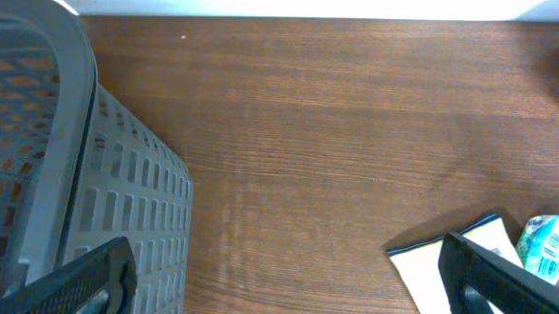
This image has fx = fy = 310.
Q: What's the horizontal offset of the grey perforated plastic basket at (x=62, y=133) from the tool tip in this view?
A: 12.3 centimetres left.
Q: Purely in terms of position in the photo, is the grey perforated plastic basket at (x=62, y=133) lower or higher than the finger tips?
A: Higher.
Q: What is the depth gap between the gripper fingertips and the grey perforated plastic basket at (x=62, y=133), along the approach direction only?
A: 8.2 centimetres.
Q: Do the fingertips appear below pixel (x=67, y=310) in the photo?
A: No.
